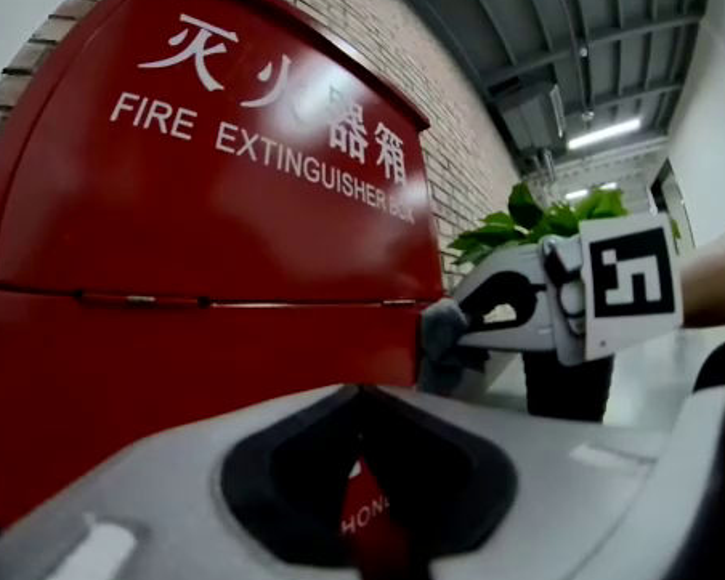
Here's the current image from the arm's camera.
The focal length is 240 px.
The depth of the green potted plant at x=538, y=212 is 0.46 m.
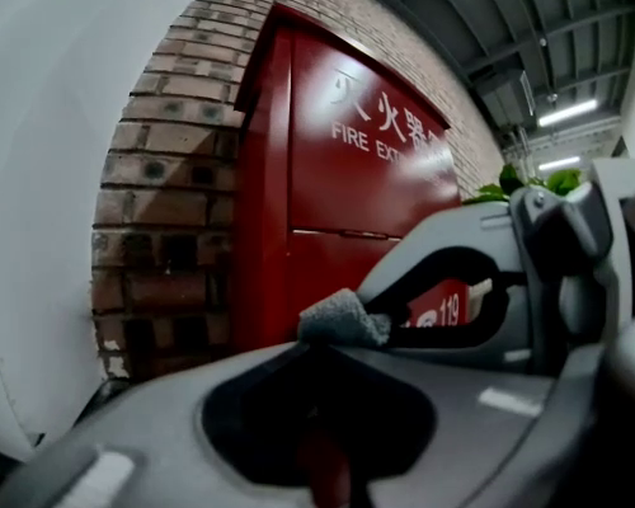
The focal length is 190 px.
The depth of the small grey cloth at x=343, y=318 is 0.09 m.
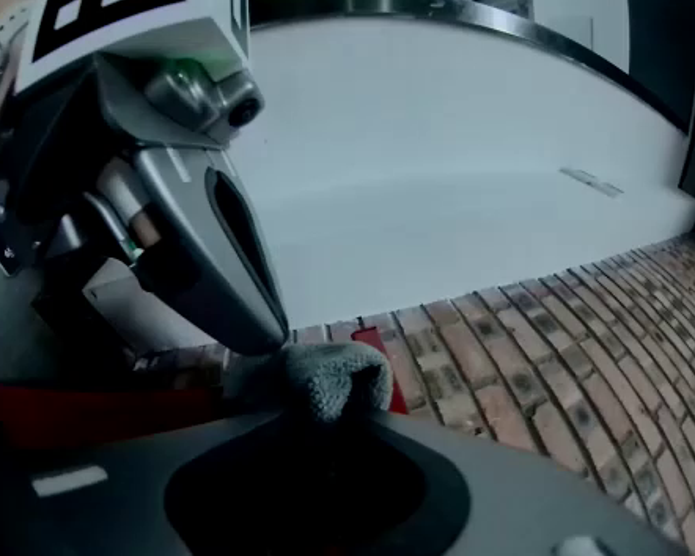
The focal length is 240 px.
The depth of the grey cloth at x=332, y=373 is 0.10 m.
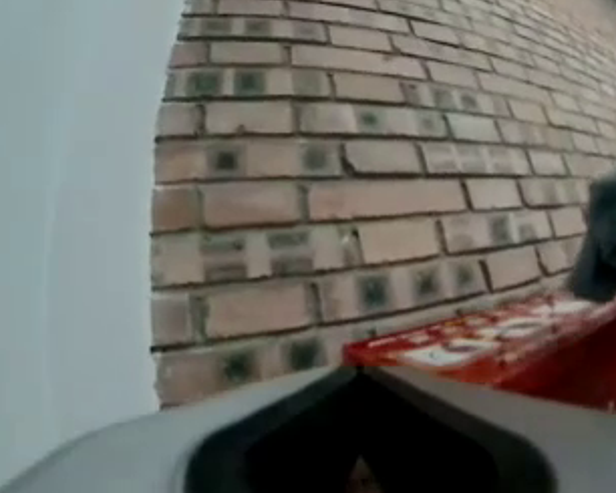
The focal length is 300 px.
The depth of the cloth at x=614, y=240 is 0.12 m.
